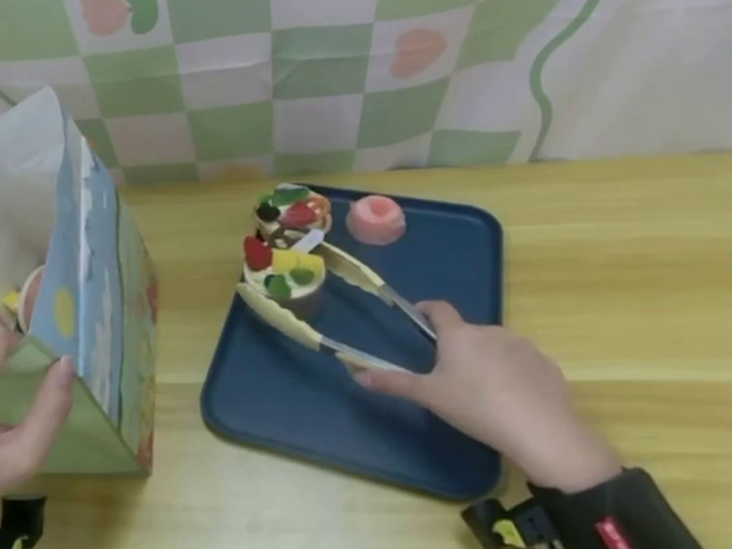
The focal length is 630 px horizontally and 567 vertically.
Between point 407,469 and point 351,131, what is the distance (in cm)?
34.4

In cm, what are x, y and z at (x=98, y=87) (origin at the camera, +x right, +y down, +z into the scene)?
(-23.7, -19.1, 53.1)

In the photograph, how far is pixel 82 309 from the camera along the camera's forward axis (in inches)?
13.29

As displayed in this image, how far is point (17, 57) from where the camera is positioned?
0.481 metres

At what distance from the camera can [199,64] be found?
535 millimetres

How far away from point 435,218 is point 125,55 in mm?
352

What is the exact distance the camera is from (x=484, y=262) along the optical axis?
64.5 centimetres

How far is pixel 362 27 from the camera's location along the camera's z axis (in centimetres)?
53.3

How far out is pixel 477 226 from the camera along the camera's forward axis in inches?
26.52

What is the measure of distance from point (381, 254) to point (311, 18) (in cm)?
26.3

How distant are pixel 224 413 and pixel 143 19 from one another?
37.0 centimetres

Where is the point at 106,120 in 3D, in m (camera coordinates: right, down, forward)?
(-0.245, -0.166, 0.574)

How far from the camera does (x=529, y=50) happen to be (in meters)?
0.617

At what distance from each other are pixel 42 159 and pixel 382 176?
0.399 meters

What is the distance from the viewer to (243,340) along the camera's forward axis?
57.4cm

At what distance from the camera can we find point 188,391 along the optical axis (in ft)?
1.722

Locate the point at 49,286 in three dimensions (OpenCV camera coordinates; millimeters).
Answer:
(-151, 10, 288)

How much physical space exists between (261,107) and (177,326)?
247 millimetres
